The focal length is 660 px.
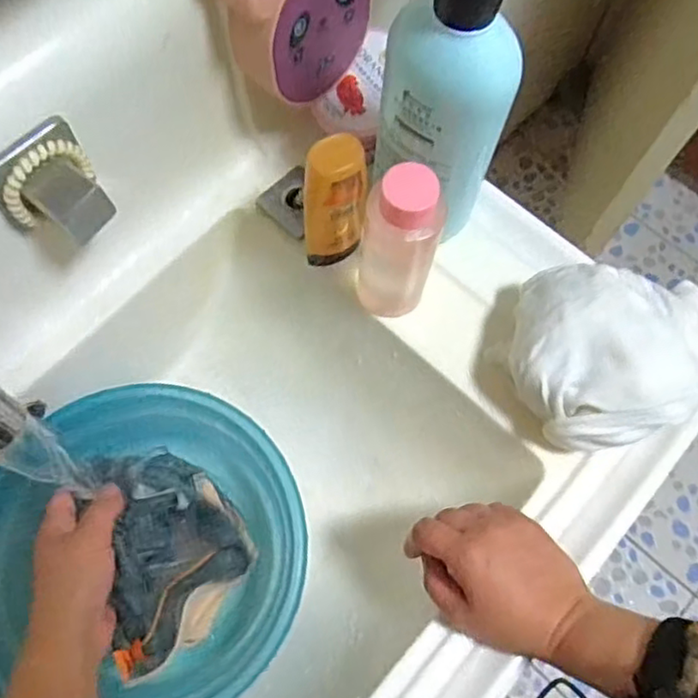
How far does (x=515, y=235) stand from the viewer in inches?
21.19

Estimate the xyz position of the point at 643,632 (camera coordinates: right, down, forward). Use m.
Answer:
(0.163, 0.157, 0.364)

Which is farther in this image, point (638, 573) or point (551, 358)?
point (638, 573)

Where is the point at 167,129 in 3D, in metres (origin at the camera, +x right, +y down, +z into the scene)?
(-0.140, -0.170, 0.508)

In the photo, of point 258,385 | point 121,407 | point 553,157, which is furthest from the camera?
point 553,157

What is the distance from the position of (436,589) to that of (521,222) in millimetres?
295

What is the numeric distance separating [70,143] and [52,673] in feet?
1.04

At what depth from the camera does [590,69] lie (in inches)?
57.54

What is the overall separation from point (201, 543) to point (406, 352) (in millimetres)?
212

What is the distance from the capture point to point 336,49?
1.617 ft

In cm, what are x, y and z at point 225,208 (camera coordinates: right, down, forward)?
(-10.5, -11.9, 56.1)

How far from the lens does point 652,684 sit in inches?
13.11

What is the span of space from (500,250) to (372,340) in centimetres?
12.8

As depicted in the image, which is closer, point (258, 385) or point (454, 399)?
point (454, 399)

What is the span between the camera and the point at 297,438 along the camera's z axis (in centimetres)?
62.3

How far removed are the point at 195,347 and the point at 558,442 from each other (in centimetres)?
33.9

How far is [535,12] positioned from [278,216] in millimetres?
1088

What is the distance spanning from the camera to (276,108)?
543 mm

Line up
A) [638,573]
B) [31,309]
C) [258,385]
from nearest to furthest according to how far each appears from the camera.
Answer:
[31,309] → [258,385] → [638,573]

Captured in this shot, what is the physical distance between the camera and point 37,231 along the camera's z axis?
448mm

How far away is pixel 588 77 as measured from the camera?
1.47m

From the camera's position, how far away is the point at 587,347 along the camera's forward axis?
1.423 ft

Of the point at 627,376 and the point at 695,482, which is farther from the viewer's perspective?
the point at 695,482
